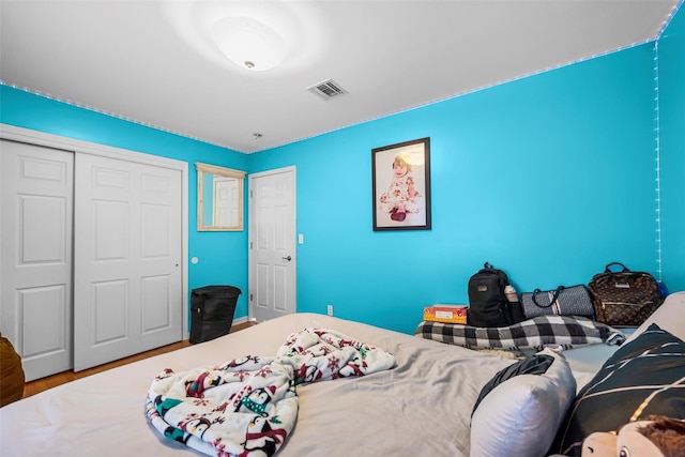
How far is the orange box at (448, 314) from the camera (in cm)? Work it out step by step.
Edge pixels: (423, 312), (467, 315)
Physical size ≈ 36.3 cm
Size in the image = √((467 - 423)² + (315 - 312)²) = 44 px
Focal length ≈ 280 px
Distance = focal length · physical size / size in the image = 280 · 36.3 / 44 = 231.0 cm
